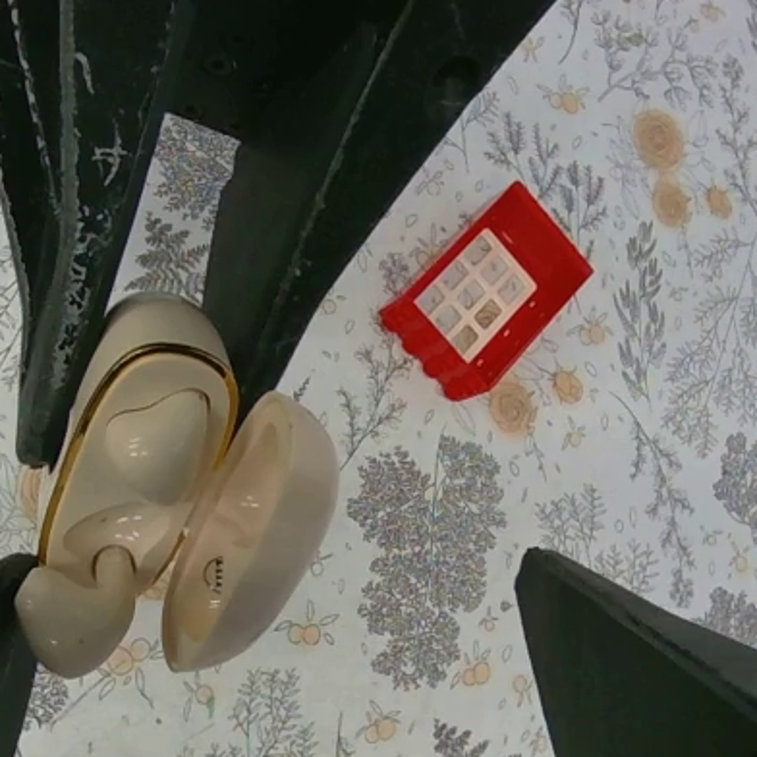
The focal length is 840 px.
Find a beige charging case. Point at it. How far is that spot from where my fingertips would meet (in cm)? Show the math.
Where the fingertips would meet: pixel (281, 570), depth ≈ 14.9 cm
Beige charging case: pixel (184, 491), depth ≈ 12.9 cm
Ahead = object depth − fingertip depth = 12.9 − 14.9 = -2.0 cm
Right of the fingertips ≈ -1.5 cm
Down from the fingertips ≈ -1.5 cm
Total distance = √(ahead² + right² + down²) = √((-2.0)² + (-1.5)² + (-1.5)²) = 2.9 cm
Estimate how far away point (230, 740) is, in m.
0.39
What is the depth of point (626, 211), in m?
0.49
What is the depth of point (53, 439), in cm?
13.6
